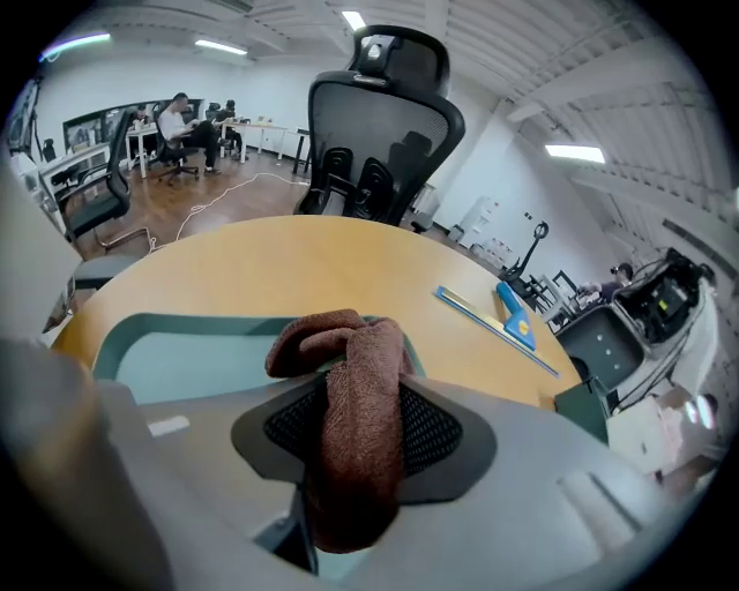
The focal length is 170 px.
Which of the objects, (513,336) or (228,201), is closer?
(513,336)

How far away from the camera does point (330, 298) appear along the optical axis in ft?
0.56

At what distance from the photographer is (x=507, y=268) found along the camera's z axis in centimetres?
350.6

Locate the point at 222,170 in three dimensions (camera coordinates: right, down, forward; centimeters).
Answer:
(-247.1, -206.3, 213.2)

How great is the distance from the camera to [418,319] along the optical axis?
196 millimetres

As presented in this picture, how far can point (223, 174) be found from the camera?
6.654 ft

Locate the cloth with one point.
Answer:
(355, 403)

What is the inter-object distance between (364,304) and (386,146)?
0.52m

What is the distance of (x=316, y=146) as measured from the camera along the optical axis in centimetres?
53.7

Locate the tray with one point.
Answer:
(173,357)

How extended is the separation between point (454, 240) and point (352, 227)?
3.82 meters

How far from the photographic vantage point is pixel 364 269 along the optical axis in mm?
222

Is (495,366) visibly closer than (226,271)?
No

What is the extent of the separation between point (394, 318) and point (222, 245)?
0.21 metres

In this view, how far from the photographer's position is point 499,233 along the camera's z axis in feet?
10.33

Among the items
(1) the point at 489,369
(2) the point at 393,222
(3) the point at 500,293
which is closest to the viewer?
(1) the point at 489,369

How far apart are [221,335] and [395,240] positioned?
11.72 inches

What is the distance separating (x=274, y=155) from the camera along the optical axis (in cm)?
344.4

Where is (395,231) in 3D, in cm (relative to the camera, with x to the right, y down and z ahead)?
(6.2, -12.3, 35.3)
